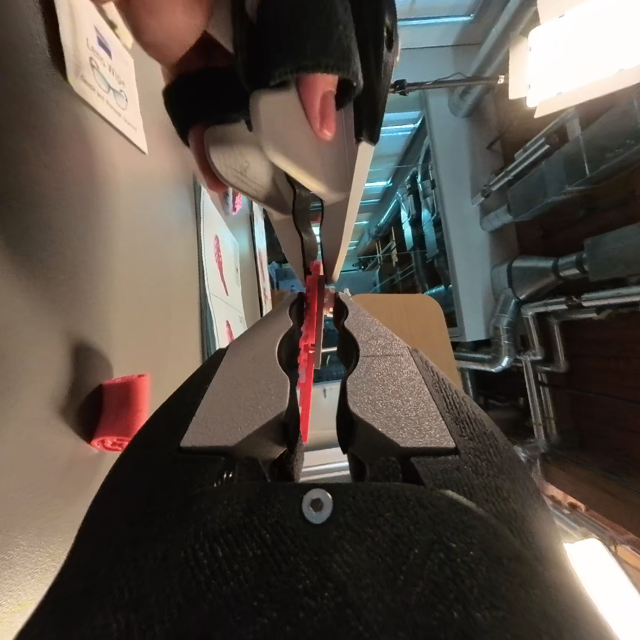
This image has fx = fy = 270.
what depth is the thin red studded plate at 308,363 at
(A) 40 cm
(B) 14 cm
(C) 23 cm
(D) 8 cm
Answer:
B
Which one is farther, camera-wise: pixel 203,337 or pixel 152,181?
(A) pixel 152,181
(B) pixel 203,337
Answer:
B
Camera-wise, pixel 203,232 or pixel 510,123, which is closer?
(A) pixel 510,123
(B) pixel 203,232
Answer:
B
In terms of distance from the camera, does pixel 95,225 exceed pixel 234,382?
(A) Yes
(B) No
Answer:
A
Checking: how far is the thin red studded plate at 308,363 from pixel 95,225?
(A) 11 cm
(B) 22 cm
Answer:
A
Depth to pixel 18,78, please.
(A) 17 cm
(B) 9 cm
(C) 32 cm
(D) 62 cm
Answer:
B
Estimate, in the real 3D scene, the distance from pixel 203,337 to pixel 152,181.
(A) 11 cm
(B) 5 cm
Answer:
A
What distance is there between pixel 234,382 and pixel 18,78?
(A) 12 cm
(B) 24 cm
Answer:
A
